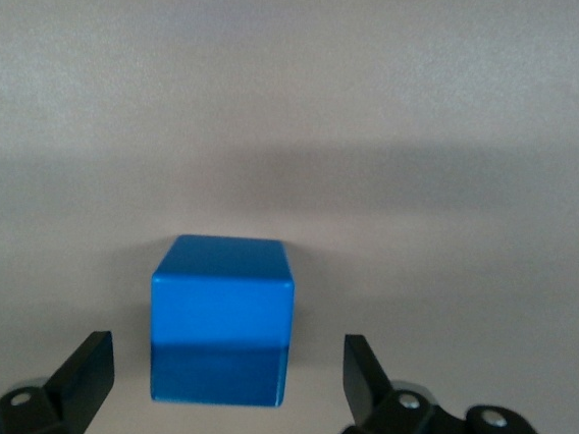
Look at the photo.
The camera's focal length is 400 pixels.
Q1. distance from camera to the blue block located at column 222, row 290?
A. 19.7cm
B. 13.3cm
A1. B. 13.3cm

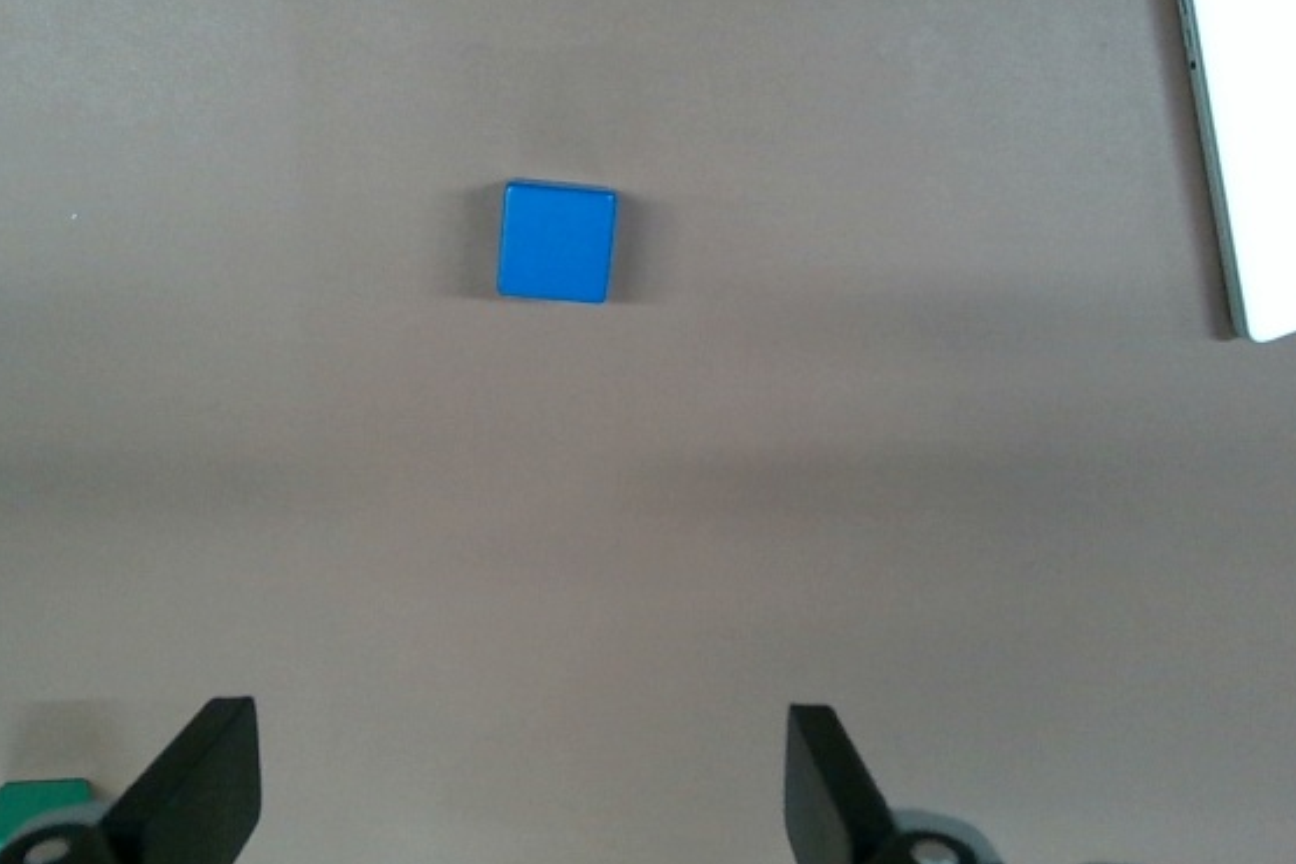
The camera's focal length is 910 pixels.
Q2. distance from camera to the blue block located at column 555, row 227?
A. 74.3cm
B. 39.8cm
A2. B. 39.8cm

